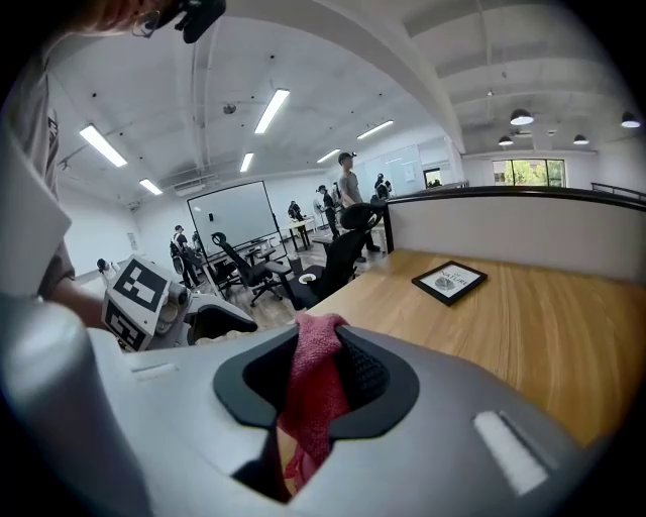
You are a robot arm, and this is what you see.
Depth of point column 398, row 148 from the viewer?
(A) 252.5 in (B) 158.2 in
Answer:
(B) 158.2 in
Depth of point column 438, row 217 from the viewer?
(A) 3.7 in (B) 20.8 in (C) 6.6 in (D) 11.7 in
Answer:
(B) 20.8 in
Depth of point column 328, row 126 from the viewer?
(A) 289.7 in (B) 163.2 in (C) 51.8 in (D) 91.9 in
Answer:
(B) 163.2 in
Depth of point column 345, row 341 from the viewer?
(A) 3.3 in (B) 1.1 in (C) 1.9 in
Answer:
(A) 3.3 in
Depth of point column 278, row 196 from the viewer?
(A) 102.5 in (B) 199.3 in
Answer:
(B) 199.3 in
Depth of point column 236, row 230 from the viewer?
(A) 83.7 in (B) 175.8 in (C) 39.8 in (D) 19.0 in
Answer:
(A) 83.7 in
